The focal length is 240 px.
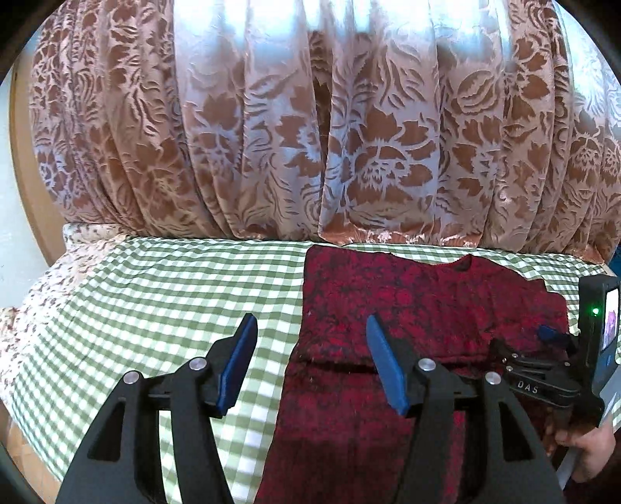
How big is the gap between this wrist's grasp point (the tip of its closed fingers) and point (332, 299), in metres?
0.134

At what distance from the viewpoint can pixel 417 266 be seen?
28.4 centimetres

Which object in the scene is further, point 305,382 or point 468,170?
point 468,170

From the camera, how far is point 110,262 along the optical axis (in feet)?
1.361

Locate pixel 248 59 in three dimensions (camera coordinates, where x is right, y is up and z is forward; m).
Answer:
(-0.087, 0.281, 0.239)

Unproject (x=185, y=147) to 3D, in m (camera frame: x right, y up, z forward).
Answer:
(-0.233, 0.211, 0.366)

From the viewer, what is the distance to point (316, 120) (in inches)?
12.56

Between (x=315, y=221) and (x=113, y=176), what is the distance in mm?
478

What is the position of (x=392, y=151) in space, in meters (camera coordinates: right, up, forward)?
(0.136, 0.179, 0.348)

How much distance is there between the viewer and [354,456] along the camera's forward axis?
5.77 inches

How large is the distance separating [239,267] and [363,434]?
0.317 metres

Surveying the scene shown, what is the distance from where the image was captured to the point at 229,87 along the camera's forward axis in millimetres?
278

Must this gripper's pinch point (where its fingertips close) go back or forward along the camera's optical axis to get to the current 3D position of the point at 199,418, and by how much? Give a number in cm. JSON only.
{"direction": "back", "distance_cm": 8.1}

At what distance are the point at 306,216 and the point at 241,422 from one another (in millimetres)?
359

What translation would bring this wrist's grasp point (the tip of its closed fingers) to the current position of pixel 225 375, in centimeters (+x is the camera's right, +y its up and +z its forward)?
(-2.8, -0.4, -6.1)

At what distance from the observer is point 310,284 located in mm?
287

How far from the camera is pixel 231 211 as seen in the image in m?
0.442

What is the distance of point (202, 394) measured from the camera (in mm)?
60

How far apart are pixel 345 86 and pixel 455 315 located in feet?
1.093

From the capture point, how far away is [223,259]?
41.3cm

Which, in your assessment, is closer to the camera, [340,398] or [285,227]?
[340,398]

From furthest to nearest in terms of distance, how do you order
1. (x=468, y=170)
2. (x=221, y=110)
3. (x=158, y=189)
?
(x=158, y=189) → (x=468, y=170) → (x=221, y=110)

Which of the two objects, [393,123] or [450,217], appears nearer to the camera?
[393,123]

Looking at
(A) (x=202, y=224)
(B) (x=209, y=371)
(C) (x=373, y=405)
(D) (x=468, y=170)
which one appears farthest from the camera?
(A) (x=202, y=224)

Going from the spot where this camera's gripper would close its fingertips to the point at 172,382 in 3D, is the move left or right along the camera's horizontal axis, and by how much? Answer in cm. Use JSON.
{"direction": "left", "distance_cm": 4.4}

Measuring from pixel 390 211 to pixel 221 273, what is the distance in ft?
1.091

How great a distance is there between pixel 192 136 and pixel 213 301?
10.42 inches
